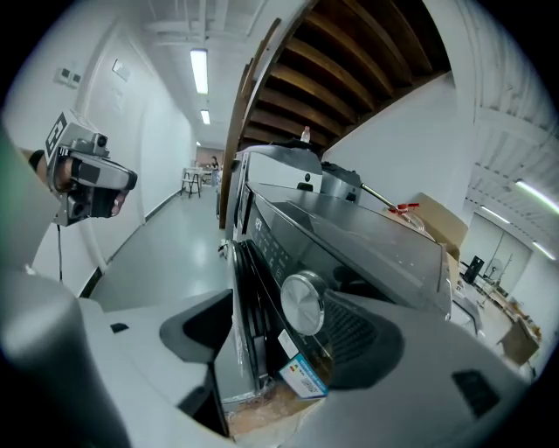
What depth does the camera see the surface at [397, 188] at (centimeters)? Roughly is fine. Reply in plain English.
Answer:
Approximately 104 cm.
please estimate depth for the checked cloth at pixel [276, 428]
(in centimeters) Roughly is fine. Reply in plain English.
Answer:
I can't spot any checked cloth.
